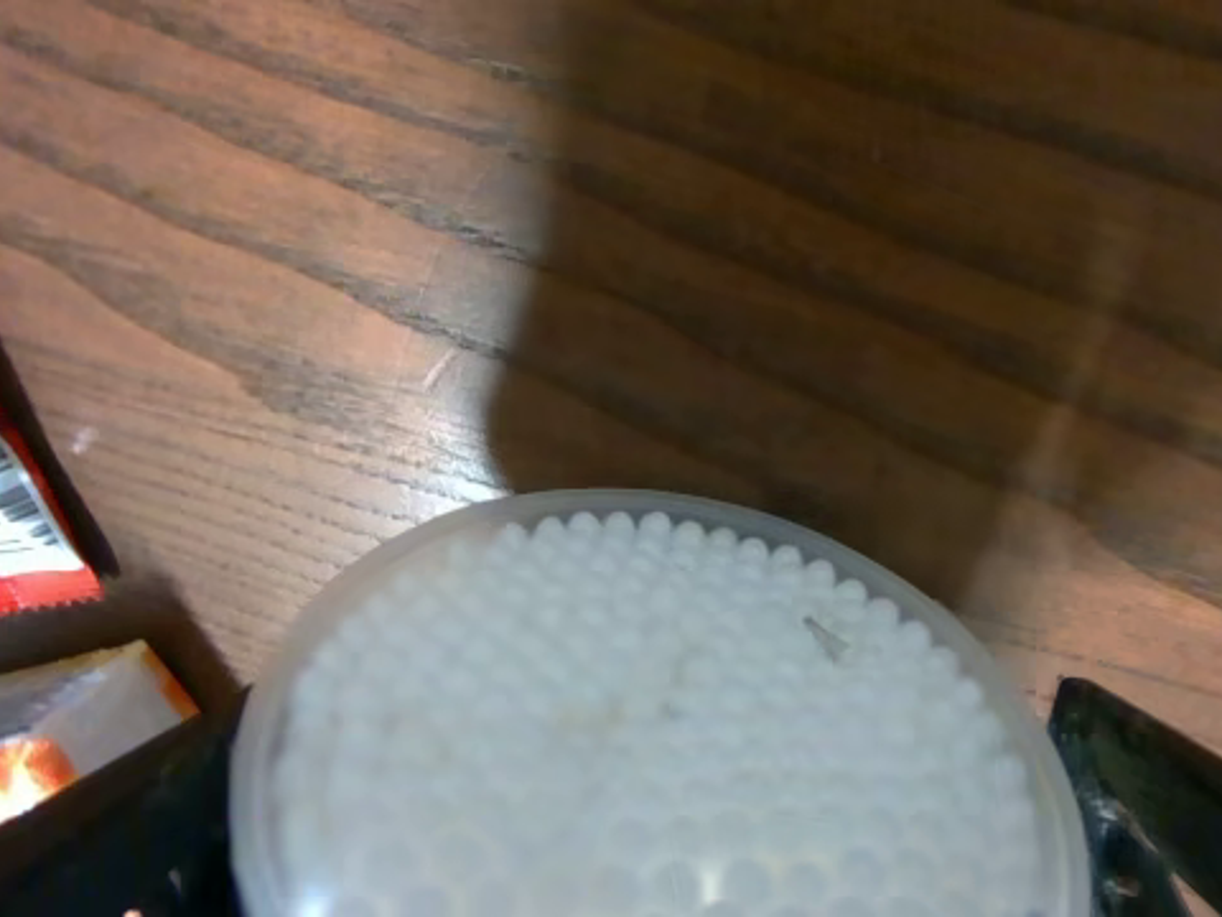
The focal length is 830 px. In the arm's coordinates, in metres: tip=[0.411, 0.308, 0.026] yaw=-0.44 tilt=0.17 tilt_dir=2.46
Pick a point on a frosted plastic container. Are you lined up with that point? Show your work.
Frosted plastic container: at (395, 824)
Spot straight below the gripper: (698, 598)
Gap right in the image ≈ -0.019 m
Gap up in the image ≈ 0.011 m, after correcting for the viewing angle (in raw pixels, the point is below the landing spot)
Image right, in the arm's axes = (cos(yaw), sin(yaw)) = (cos(-0.44), sin(-0.44)) = (0.905, -0.426)
Image up, in the arm's axes = (-sin(yaw), cos(yaw)) = (0.426, 0.905)
Move = gap right × image right + gap up × image up = -0.019 × (0.905, -0.426) + 0.011 × (0.426, 0.905) = (-0.013, 0.018) m
New position = tip + move = (0.411, 0.308) + (-0.013, 0.018) = (0.398, 0.326) m
Distance to move = √((-0.013)² + 0.018²) = 0.022 m
Lined up (within 0.02 m)? 0.022 ≥ 0.02, so no
